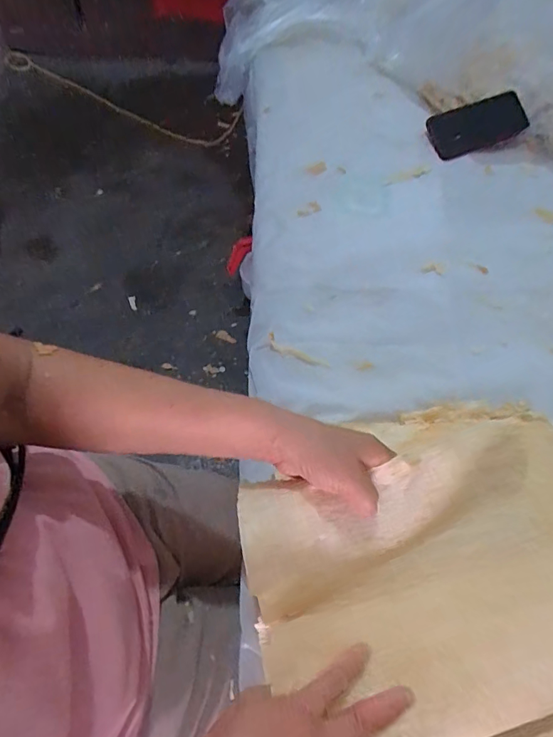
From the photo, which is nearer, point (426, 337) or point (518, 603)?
point (518, 603)

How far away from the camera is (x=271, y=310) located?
1.960 feet

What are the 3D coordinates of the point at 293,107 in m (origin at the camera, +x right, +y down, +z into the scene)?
(0.030, -0.471, 0.814)

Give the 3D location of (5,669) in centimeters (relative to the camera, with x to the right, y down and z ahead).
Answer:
(-14.8, 16.4, 24.6)

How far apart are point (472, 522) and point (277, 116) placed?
28.69 inches

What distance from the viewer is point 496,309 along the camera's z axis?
60.5cm

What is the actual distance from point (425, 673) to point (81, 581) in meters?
0.275

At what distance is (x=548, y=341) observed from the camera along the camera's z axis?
582 mm

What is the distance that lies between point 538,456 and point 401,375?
167mm

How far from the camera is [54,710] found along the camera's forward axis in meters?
0.273

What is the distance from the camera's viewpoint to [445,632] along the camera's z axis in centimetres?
36.4

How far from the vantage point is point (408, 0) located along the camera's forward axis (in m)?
0.812

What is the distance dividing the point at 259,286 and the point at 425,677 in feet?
1.530

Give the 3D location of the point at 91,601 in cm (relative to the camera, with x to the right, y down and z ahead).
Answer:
(-14.2, 17.9, 34.6)

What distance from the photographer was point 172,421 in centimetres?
34.6

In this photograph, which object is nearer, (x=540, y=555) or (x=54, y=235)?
(x=540, y=555)

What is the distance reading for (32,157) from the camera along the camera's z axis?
99.4cm

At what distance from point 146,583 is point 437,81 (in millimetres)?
866

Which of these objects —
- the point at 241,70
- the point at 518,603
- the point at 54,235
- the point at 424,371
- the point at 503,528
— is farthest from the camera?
the point at 54,235

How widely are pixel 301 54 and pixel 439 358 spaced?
68.4 cm

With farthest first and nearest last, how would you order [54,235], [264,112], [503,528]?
1. [54,235]
2. [264,112]
3. [503,528]

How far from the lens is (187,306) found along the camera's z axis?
1274mm

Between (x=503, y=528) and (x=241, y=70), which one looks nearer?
(x=503, y=528)
